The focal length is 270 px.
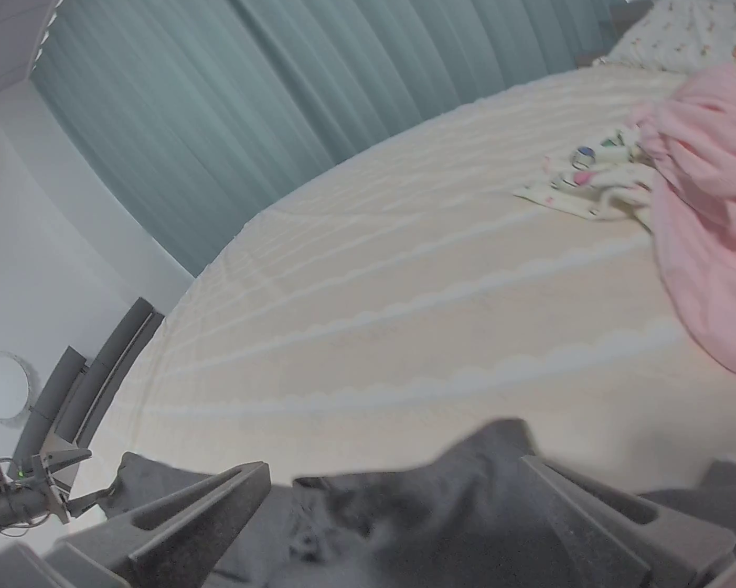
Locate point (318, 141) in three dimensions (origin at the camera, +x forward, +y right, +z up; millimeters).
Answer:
(1346, -265, 800)

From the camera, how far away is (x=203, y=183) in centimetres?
161.6

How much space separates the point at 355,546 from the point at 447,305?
161mm

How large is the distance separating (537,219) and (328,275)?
0.779 ft

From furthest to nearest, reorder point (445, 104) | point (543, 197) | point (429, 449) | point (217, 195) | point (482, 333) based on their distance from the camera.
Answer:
point (217, 195) → point (445, 104) → point (543, 197) → point (482, 333) → point (429, 449)

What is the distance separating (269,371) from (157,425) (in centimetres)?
26.8

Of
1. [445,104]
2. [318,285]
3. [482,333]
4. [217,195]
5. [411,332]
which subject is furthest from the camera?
[217,195]

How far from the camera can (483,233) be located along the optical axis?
233mm

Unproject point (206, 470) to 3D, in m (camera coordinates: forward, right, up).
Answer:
(0.203, -0.156, -0.160)

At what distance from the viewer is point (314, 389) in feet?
0.672

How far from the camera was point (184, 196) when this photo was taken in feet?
5.545

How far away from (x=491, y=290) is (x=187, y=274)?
2.618 metres

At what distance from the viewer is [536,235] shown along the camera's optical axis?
195 millimetres

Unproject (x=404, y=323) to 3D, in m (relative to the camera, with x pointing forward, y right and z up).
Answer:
(0.205, 0.028, -0.022)

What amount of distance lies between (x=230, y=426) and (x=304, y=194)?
2.854 ft

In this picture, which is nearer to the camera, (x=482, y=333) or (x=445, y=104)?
(x=482, y=333)

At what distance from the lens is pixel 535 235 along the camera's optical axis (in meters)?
0.196

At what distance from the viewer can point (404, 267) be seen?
25.9 cm

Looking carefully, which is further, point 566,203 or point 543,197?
point 543,197

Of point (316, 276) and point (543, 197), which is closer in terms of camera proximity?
point (543, 197)

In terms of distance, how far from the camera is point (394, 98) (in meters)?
1.147

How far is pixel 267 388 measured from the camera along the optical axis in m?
0.239

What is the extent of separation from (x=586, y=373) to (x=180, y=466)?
373 millimetres
